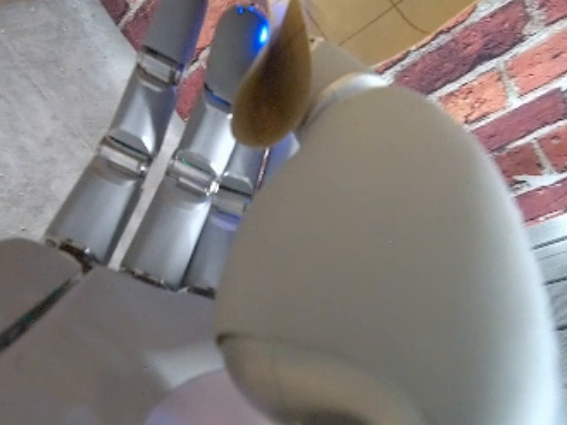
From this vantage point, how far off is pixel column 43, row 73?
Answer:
63.3 cm from the camera.
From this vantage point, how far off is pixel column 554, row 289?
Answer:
147.1 cm from the camera.
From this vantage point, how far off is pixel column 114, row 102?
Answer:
74.4 cm from the camera.
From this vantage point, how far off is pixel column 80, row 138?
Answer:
64.7 cm from the camera.
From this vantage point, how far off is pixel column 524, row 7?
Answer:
55.1 cm from the camera.
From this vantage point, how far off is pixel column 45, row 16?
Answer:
67.6 cm from the camera.
